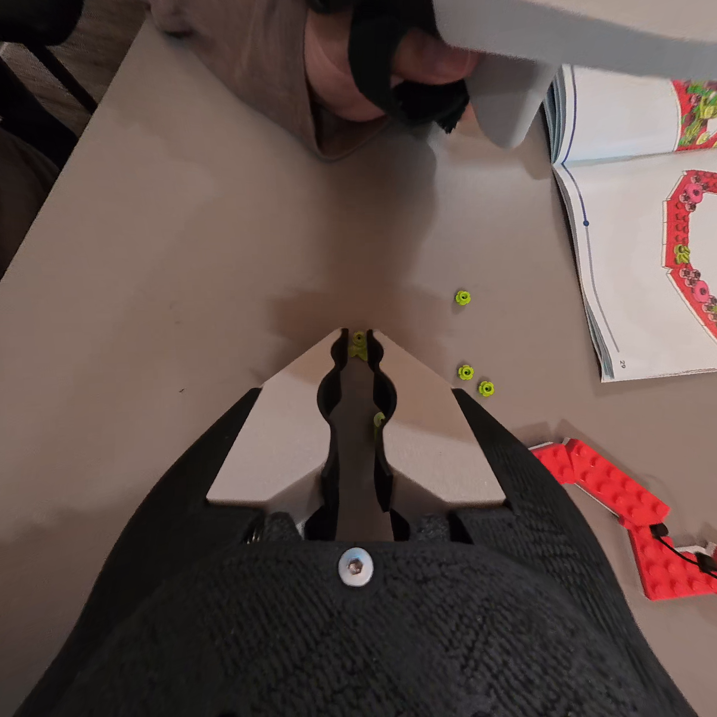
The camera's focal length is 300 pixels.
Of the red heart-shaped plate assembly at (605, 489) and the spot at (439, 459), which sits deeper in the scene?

the red heart-shaped plate assembly at (605, 489)

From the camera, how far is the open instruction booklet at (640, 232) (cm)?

16.0 cm

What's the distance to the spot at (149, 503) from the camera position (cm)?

6.4 cm

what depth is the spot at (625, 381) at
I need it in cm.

15.3 cm

